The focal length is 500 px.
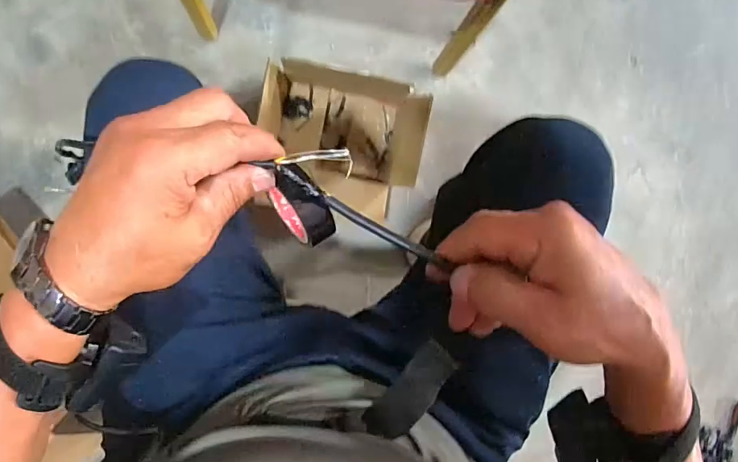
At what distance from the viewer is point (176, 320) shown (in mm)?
365

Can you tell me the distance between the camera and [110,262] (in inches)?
8.18

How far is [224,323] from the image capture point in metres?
0.387

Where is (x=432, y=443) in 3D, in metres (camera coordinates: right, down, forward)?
(0.054, 0.152, 0.342)

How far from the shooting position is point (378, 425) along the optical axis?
329 mm

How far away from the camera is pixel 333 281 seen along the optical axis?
84.5 centimetres

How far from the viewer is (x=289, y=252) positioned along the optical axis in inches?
32.64

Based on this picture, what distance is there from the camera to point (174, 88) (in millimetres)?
408

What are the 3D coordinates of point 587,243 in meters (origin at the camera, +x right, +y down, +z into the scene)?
(0.112, 0.002, 0.234)

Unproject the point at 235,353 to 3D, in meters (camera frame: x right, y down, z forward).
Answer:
(-0.107, 0.100, 0.383)

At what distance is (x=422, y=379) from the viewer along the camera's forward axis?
350 mm

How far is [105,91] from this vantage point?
39.5cm
